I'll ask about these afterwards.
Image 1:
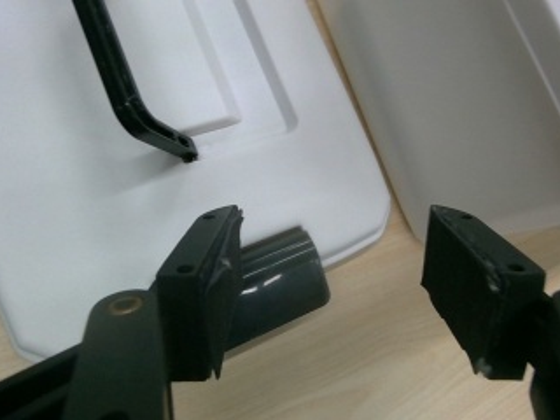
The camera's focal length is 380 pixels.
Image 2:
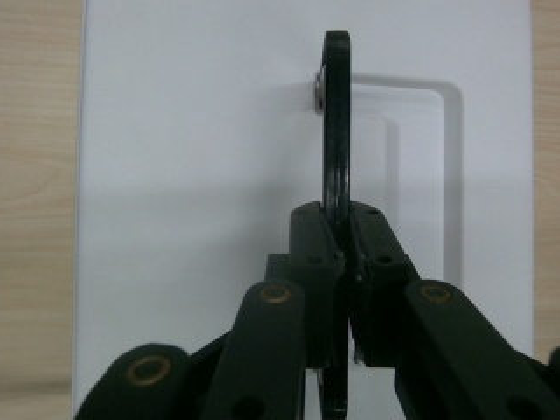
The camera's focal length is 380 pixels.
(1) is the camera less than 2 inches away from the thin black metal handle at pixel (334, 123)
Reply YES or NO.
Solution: NO
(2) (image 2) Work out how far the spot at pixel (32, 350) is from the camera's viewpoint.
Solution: The z-distance from the camera to the spot at pixel (32, 350) is 12.0 inches.
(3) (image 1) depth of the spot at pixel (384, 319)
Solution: The distance from the camera to the spot at pixel (384, 319) is 8.0 inches.
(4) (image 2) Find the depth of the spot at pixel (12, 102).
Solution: Along the camera's viewing axis, the spot at pixel (12, 102) is 11.2 inches out.
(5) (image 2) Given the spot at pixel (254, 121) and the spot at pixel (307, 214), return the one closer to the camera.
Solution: When the spot at pixel (254, 121) and the spot at pixel (307, 214) are compared by distance to the camera, the closer is the spot at pixel (307, 214).
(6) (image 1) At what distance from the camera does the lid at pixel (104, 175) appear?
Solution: The distance between the lens and the lid at pixel (104, 175) is 6.4 inches.
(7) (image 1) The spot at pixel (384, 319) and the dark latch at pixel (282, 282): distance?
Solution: The estimated distance from the dark latch at pixel (282, 282) to the spot at pixel (384, 319) is 3.0 inches.
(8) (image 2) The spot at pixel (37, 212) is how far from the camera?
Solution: The spot at pixel (37, 212) is at a depth of 11.6 inches.
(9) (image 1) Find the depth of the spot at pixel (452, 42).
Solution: The camera is separated from the spot at pixel (452, 42) by 5.8 inches.
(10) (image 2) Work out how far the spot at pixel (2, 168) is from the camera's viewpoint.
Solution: From the look of it, the spot at pixel (2, 168) is 11.4 inches from the camera.
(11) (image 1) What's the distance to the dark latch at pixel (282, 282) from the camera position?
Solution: The dark latch at pixel (282, 282) sits 6.3 inches from the camera.
